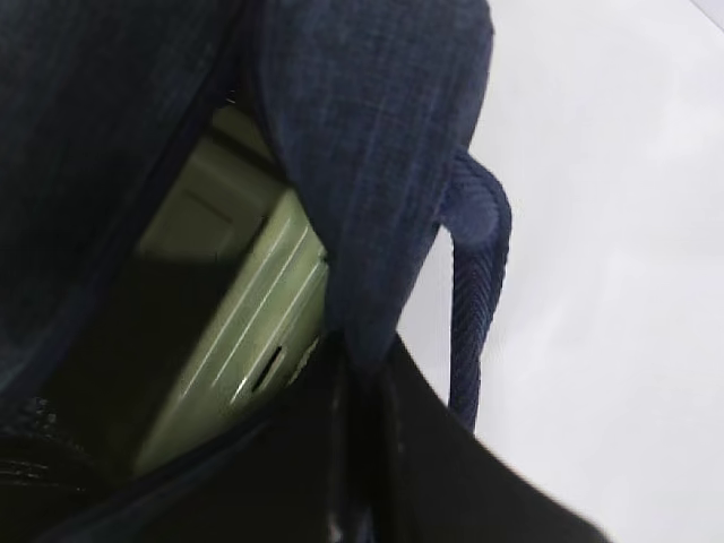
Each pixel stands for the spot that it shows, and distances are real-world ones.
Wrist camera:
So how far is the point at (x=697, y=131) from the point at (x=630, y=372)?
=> 178 millimetres
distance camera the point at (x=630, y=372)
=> 378 millimetres
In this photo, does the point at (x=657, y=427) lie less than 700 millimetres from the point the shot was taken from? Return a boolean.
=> true
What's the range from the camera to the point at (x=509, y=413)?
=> 353 millimetres
